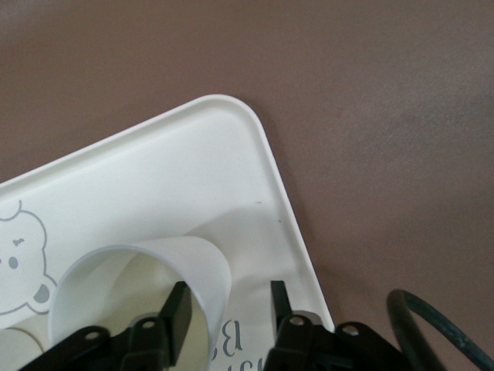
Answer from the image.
Q: Need the left-right offset of the cup at (119, 284) wrt the fingertips. (in centimetres) Tell me briefly.
A: Probably 6.7 cm to the left.
Q: Can you tell me the distance from the gripper's fingers to the tray at (193, 171), in centimetres? Tell me briefly.
A: 8.7 cm.
Q: Tell me the along-axis distance from the gripper's tips to the cup at (119, 284). (in centimetres) Tell me briefly.
A: About 1.7 cm along the axis.
